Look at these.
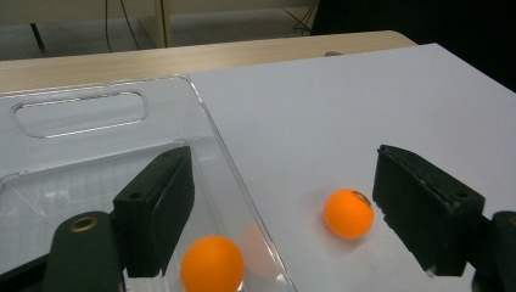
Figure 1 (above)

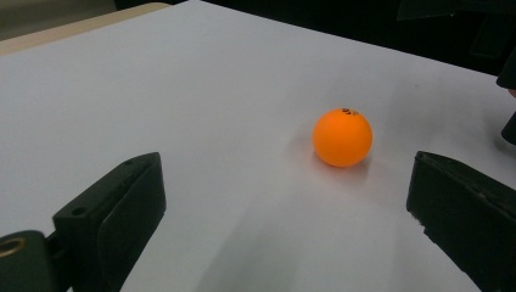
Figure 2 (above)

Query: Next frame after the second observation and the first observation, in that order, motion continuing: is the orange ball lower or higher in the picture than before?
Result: lower
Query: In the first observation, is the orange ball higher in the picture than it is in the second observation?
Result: no
